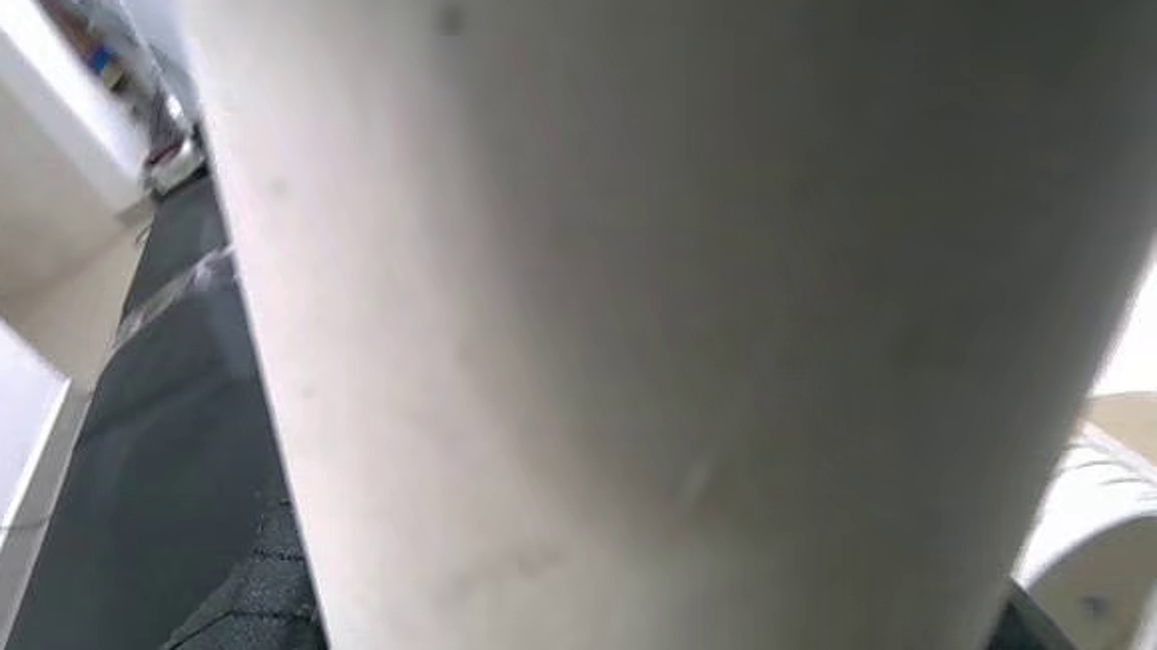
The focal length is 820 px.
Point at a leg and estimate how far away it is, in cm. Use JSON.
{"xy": [641, 365], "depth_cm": 4.4}
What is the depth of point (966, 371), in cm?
4.5
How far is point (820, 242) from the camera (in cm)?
4.2
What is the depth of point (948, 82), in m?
0.039
